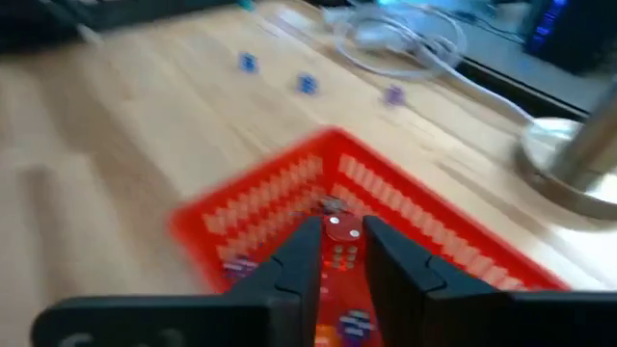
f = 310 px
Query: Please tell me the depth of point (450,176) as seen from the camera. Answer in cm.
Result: Around 24.8 centimetres
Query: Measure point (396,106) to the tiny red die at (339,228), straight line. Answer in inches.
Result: Around 6.5 inches
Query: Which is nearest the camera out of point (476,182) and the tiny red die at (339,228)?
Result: The tiny red die at (339,228)
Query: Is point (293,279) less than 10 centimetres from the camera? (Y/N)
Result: Y
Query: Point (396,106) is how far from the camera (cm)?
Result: Around 31.2 centimetres
